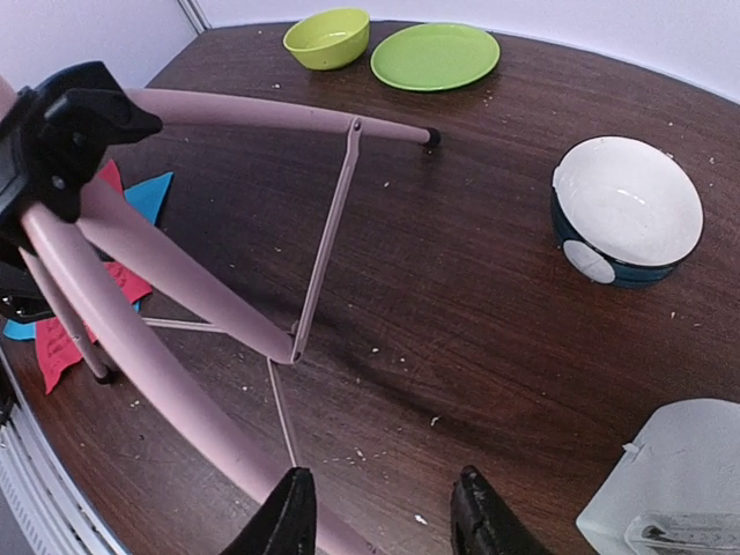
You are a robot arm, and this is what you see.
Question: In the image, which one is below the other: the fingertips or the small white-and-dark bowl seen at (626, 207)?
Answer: In the image, the fingertips are below the small white-and-dark bowl seen at (626, 207).

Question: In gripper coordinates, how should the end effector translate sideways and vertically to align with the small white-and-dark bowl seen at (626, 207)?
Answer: Aligning the claw with the small white-and-dark bowl seen at (626, 207) in the gripper's frame takes 19.4 centimeters to the right and 3.1 centimeters up.

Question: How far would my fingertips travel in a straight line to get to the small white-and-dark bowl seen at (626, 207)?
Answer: Measured from the fingertips, the small white-and-dark bowl seen at (626, 207) is 27.9 centimeters away.

